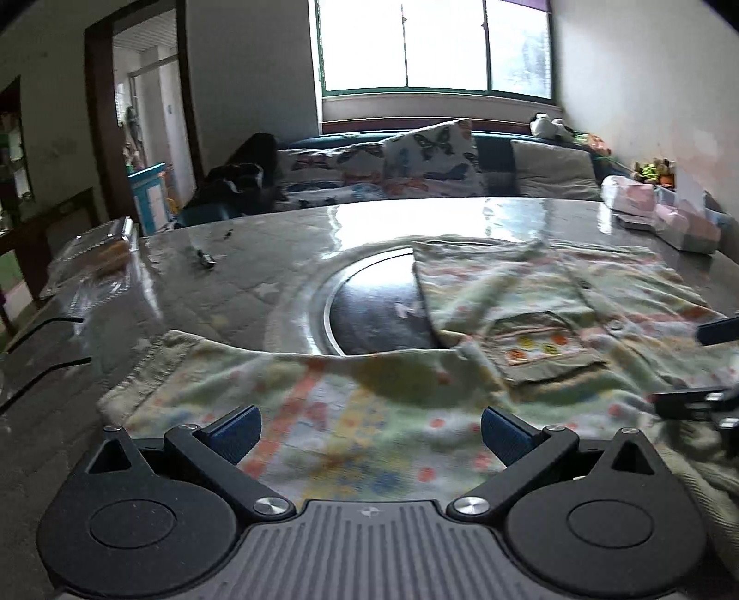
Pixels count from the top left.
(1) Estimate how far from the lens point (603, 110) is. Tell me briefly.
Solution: The camera is 174.6 cm from point (603, 110).
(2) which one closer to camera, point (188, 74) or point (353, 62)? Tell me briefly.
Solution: Should be point (188, 74).
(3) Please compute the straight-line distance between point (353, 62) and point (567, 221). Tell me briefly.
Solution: Straight line: 256.9 cm.
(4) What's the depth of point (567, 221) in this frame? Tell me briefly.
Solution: I'd estimate 46.3 cm.
